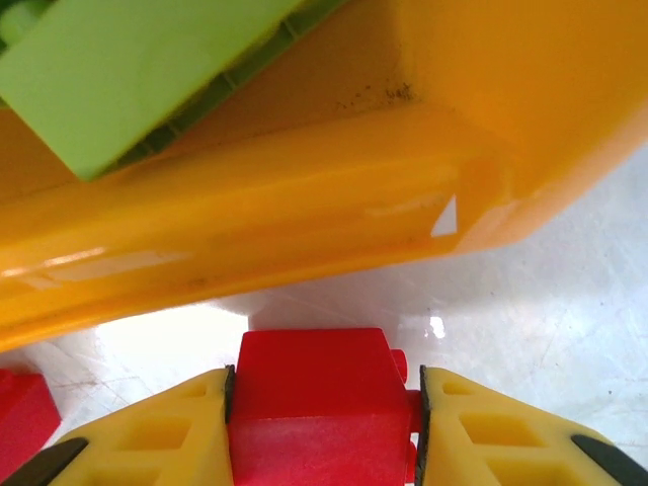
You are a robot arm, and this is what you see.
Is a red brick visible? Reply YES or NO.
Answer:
YES
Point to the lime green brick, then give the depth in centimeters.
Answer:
column 133, row 71, 5 cm
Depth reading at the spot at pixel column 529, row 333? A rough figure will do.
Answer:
11 cm
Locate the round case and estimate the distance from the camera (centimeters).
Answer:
not in this picture
